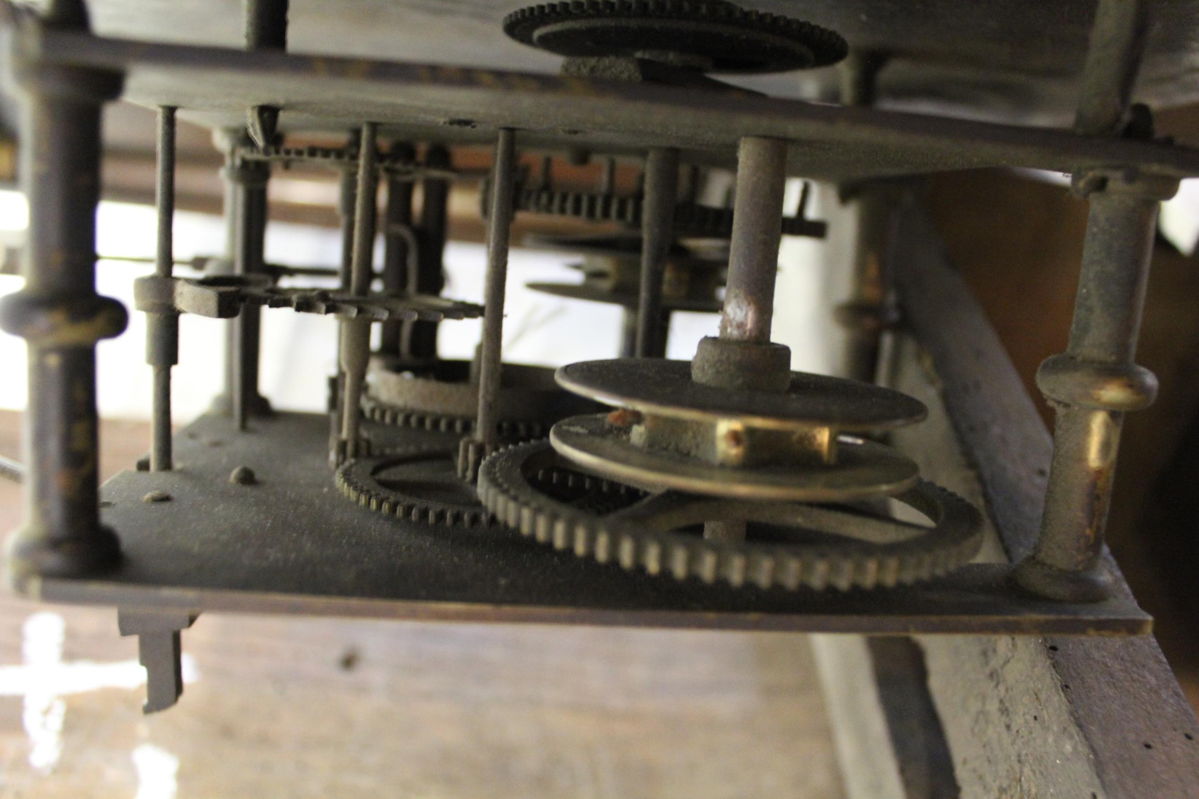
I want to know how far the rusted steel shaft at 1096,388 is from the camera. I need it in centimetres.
approximately 20.3 cm
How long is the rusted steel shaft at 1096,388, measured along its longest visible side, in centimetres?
approximately 5.4 cm
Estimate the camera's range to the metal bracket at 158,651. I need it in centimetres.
approximately 22.2 cm
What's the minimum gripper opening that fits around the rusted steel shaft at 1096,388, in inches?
approximately 0.6 in
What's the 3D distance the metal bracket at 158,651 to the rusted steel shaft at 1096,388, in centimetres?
approximately 12.8 cm
